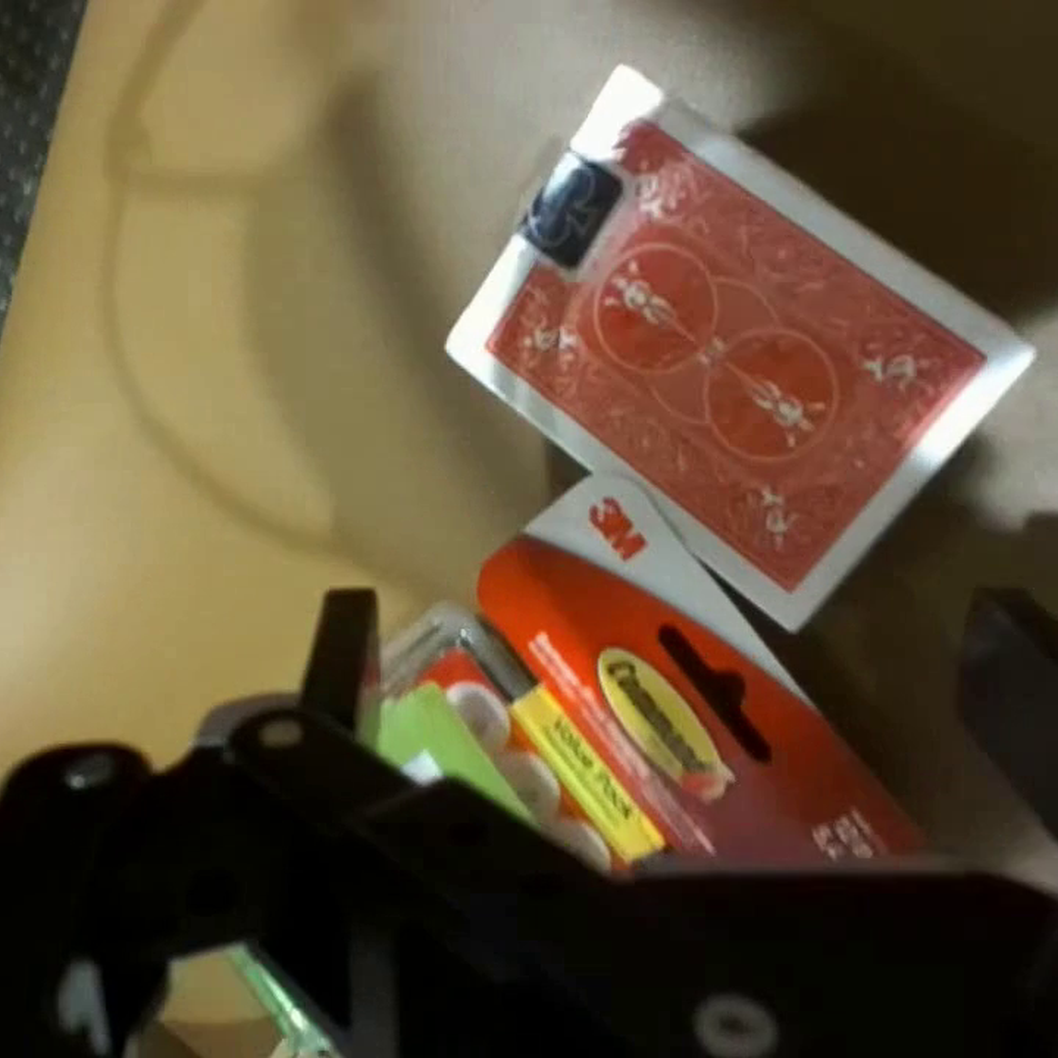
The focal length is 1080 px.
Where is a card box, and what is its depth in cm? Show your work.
Location: (735, 346)
Endpoints: (630, 475), (830, 206)
Size in pixels = sqrt((830 - 630)^2 + (475 - 206)^2) = 335 px
Physical size ≈ 6.2 cm
Depth = focal length * physical size / size in pixels = 1080 * 6.2 / 335 = 20.0 cm
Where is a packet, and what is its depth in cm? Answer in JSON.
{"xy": [692, 706], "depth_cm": 21.9}
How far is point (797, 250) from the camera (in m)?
0.200
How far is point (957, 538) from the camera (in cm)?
21.7
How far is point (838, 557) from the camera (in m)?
0.205
